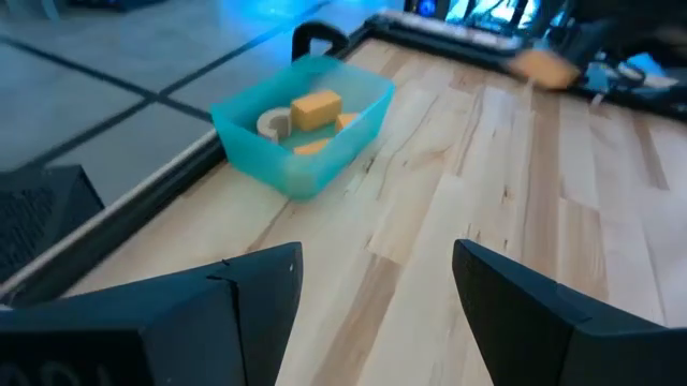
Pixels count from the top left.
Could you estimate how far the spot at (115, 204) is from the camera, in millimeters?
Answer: about 315 mm
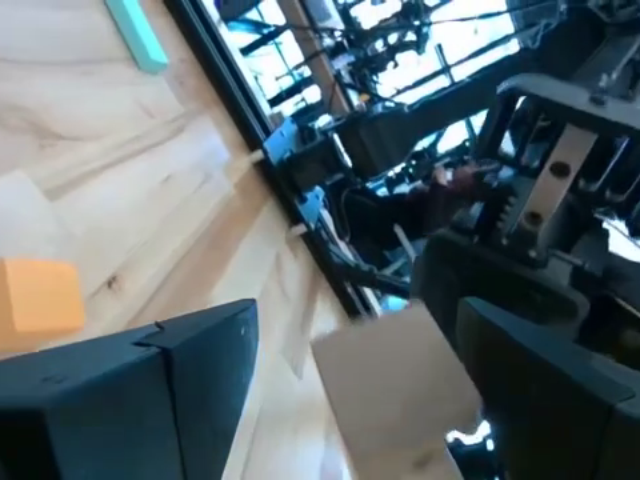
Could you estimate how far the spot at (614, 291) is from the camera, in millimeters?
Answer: about 177 mm
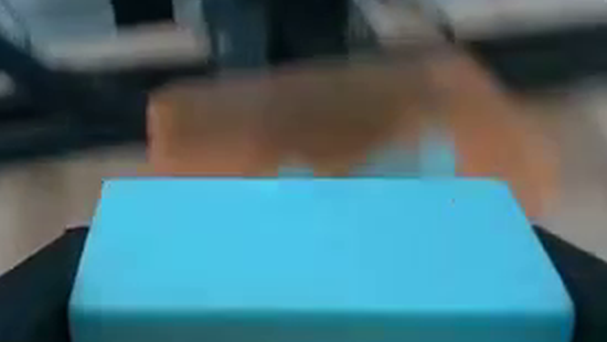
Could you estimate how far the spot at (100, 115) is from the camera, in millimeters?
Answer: about 457 mm
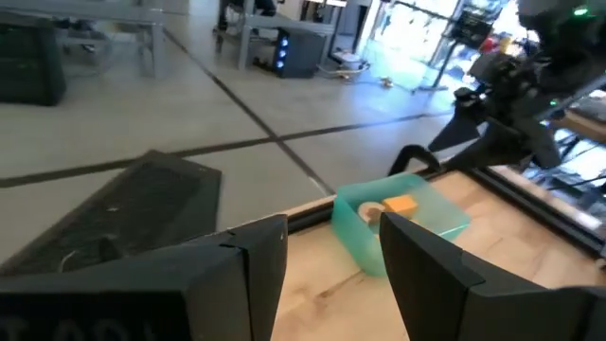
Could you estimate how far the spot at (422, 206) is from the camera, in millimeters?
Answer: about 528 mm
